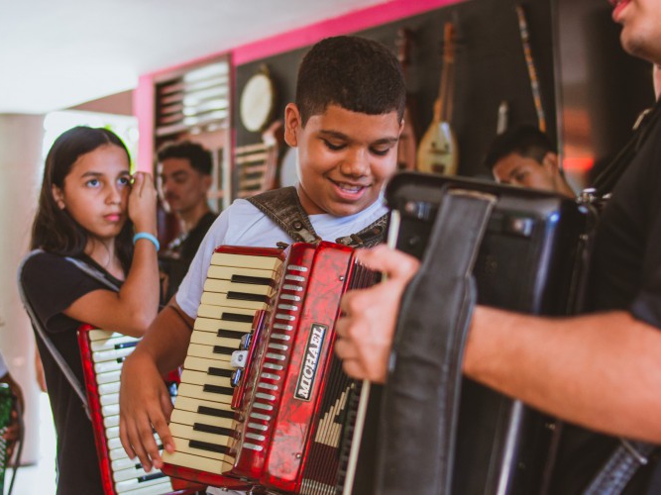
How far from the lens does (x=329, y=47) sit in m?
2.00

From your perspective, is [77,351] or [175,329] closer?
[175,329]

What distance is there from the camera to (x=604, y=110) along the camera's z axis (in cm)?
479

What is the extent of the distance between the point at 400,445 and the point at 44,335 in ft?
5.81

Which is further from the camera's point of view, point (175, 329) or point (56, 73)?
point (56, 73)

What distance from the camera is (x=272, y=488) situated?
5.15 ft

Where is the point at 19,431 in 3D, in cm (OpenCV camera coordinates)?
(-110, 65, 297)

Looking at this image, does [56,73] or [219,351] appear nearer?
[219,351]

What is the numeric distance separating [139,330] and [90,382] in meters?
0.20

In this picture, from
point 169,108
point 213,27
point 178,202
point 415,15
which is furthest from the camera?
point 169,108

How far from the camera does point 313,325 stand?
1.60 meters

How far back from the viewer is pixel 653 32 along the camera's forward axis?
46.1 inches

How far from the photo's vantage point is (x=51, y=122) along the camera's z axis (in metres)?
11.3

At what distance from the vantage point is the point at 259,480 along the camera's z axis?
156cm

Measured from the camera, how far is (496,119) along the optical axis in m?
5.46

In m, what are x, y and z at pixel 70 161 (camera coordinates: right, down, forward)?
(-0.87, -0.29, 2.80)

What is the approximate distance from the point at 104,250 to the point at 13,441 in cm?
80

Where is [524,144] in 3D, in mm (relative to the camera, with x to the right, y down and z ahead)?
(1011, -539, 4403)

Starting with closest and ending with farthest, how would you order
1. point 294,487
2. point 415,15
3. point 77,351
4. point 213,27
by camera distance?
point 294,487 < point 77,351 < point 415,15 < point 213,27

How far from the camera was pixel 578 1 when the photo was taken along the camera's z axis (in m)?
4.84

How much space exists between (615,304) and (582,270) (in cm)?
6

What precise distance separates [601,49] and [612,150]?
59cm

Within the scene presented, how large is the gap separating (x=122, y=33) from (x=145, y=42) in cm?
31
